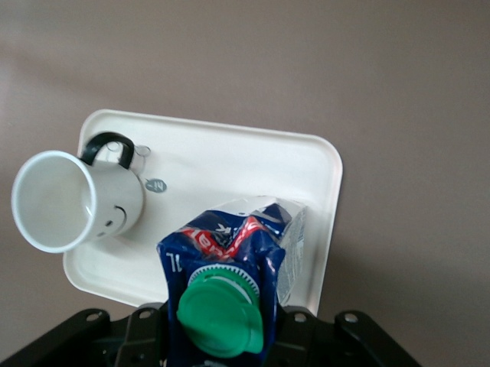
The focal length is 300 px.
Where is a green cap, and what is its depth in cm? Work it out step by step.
Pixel: (218, 313)
Opposite edges: (178, 317), (258, 306)
Apparent span = √((258 - 178)² + (317 - 306)²) = 81 px
True span ≈ 3.3 cm
Distance from the camera = focal length · true span / apparent span = 300 · 3.3 / 81 = 12.2 cm
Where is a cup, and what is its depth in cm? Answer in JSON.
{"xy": [70, 200], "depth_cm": 33.2}
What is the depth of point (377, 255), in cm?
29.1
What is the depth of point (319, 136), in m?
0.306
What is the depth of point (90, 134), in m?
0.366
